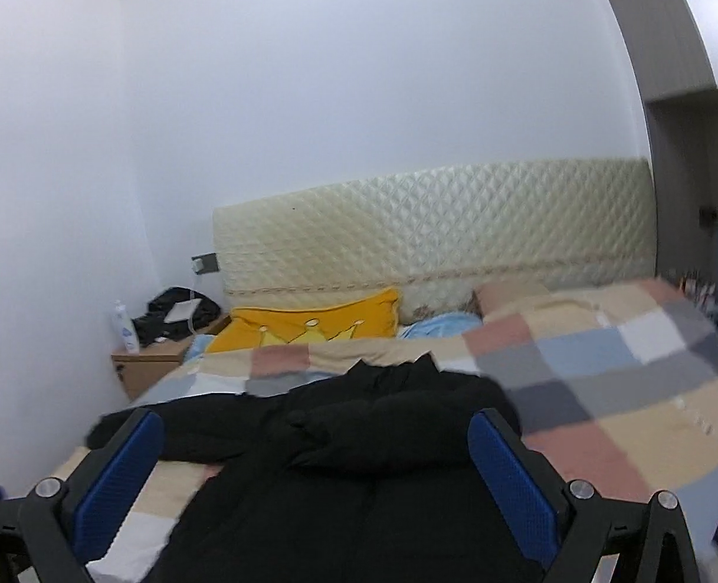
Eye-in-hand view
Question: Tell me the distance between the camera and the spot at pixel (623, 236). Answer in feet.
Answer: 3.5 feet

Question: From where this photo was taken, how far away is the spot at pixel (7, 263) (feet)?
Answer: 2.6 feet

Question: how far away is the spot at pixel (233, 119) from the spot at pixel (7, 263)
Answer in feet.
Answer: 3.5 feet

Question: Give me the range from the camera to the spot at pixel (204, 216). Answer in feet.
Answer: 4.8 feet

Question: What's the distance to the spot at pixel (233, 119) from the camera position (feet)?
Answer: 4.3 feet

